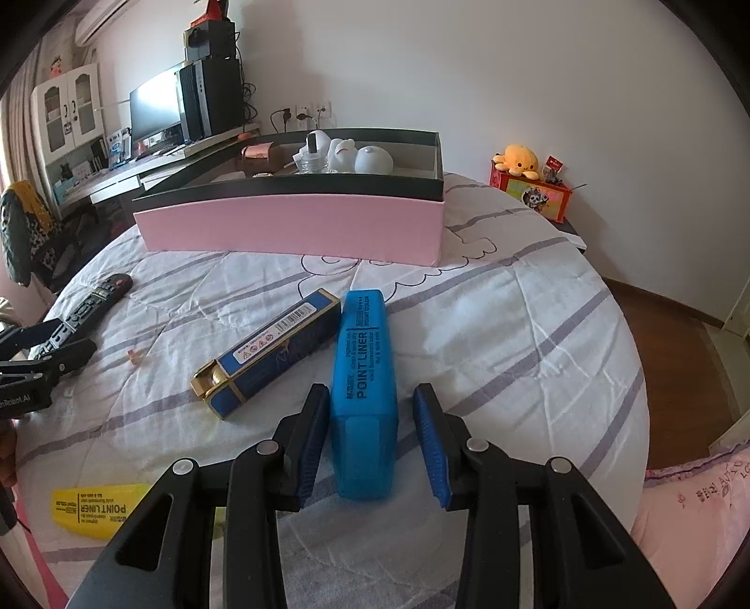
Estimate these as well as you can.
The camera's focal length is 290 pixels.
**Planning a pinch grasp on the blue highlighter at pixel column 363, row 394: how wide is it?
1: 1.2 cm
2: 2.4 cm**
2

